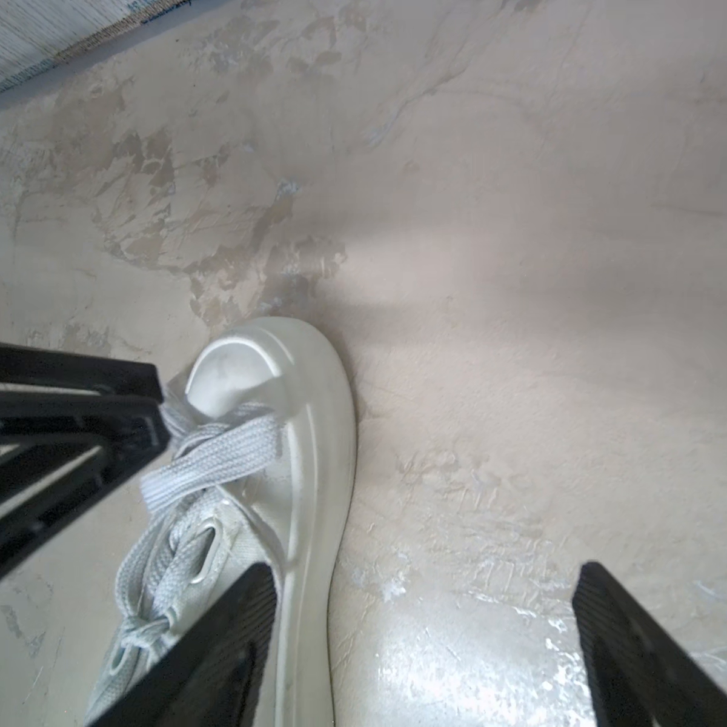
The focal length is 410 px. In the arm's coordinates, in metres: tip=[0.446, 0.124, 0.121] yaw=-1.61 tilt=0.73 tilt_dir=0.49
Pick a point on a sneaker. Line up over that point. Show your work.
Sneaker: at (248, 501)
Where the gripper would land: (512, 508)
Offset right in the picture ≈ -0.103 m
Offset up in the picture ≈ 0.005 m
Picture right, in the arm's axes = (cos(yaw), sin(yaw)) = (cos(-1.61), sin(-1.61)) = (-0.039, -0.999)
Picture up, in the arm's axes = (-sin(yaw), cos(yaw)) = (0.999, -0.039)
Move = offset right × picture right + offset up × picture up = -0.103 × (-0.039, -0.999) + 0.005 × (0.999, -0.039) = (0.009, 0.103) m
Target = tip + move = (0.446, 0.124) + (0.009, 0.103) = (0.455, 0.227) m
Length of the move = √(0.009² + 0.103²) = 0.103 m
Lined up to begin with (within 0.02 m)? 0.103 ≥ 0.02, so no
